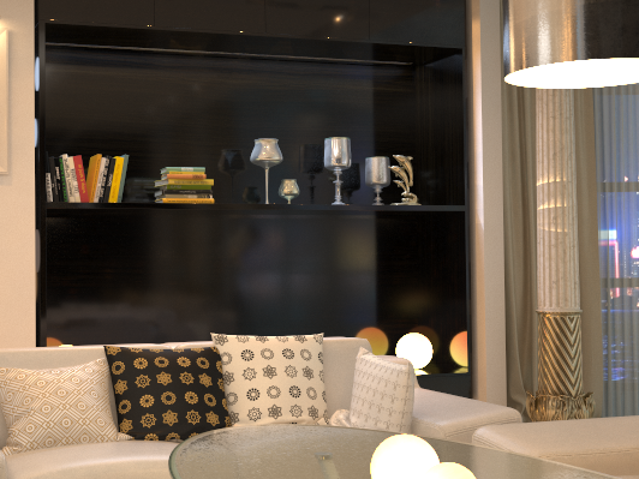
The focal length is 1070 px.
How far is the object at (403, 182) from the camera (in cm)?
615.9
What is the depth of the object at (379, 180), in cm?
638.0
